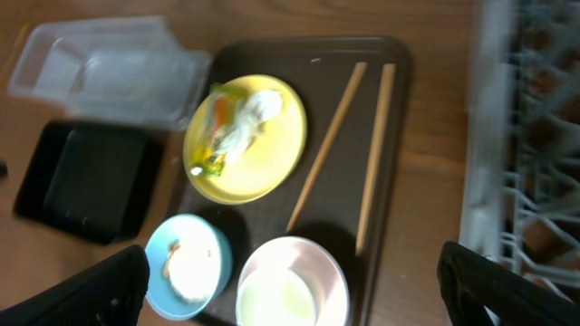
the plate at (250, 177) L/R:
Left.
camera range to the plate at (250, 177):
41 cm.
